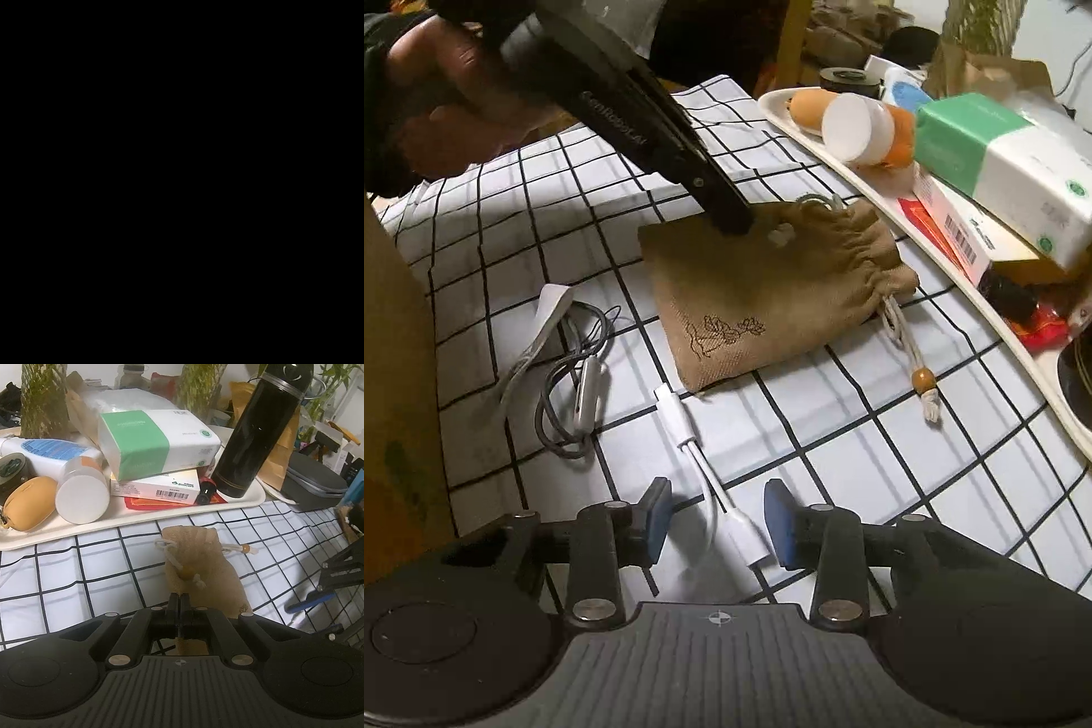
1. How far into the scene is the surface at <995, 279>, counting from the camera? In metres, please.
Approximately 0.210 m.
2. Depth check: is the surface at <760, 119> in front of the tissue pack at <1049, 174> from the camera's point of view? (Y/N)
N.
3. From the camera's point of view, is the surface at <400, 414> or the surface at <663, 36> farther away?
The surface at <663, 36>.
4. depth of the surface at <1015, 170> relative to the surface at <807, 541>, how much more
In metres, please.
Approximately 0.090 m.
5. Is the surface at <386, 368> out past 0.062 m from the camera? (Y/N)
Y.
